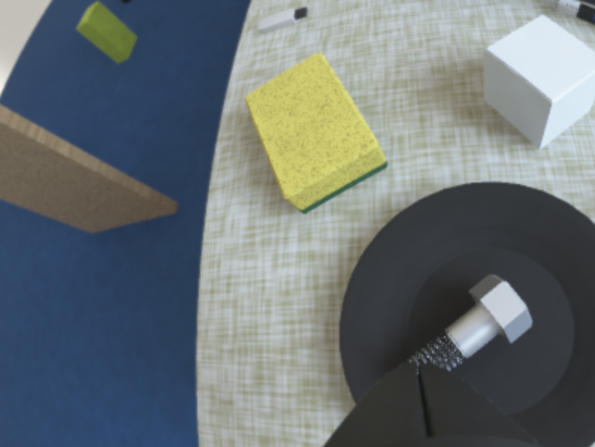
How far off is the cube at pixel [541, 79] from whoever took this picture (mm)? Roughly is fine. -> 176
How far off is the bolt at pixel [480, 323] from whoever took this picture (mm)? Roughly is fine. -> 171
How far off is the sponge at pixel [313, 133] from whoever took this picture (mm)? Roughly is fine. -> 251
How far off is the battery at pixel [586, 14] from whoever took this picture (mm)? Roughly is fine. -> 221
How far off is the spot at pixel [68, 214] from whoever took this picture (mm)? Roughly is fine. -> 1390
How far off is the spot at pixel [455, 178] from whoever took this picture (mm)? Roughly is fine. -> 233
